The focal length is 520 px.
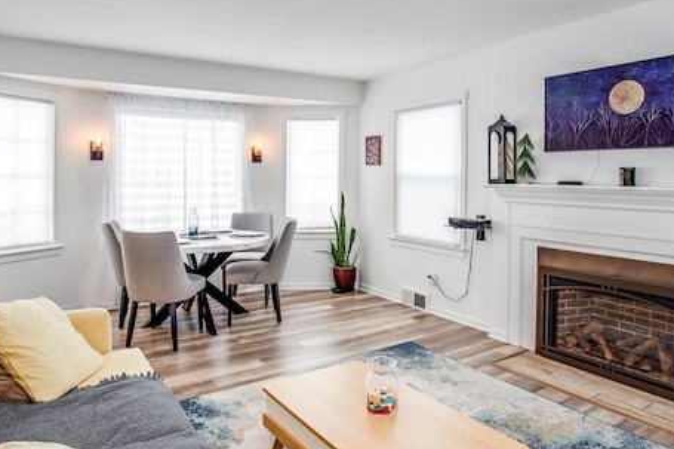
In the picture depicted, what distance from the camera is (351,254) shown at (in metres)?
6.49

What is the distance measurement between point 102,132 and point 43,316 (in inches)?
140

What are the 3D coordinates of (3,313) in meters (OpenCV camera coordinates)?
(-1.36, 0.36, 2.14)

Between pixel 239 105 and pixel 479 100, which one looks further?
pixel 239 105

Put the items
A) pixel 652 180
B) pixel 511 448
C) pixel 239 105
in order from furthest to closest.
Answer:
pixel 239 105, pixel 652 180, pixel 511 448

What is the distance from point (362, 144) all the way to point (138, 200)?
265cm

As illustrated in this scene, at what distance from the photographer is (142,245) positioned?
159 inches

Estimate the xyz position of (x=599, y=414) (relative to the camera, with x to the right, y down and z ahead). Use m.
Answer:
(1.52, 1.10, 3.04)

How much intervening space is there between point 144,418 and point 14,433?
42 centimetres

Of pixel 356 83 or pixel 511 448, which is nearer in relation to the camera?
pixel 511 448

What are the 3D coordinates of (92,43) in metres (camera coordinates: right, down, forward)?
(-2.11, -1.56, 4.52)

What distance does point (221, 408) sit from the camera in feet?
10.1

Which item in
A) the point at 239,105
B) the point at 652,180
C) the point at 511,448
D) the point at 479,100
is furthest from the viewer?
the point at 239,105

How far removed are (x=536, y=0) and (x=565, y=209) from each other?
148 cm

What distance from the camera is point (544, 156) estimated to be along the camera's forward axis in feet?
13.5

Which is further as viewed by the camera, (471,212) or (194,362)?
(471,212)

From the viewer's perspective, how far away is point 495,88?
4.50 m

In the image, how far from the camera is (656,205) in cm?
331

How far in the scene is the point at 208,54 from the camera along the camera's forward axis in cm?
487

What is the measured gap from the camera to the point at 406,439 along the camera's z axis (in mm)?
1974

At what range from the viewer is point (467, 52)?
188 inches

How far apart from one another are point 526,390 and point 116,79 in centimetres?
427

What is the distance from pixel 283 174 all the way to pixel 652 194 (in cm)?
412
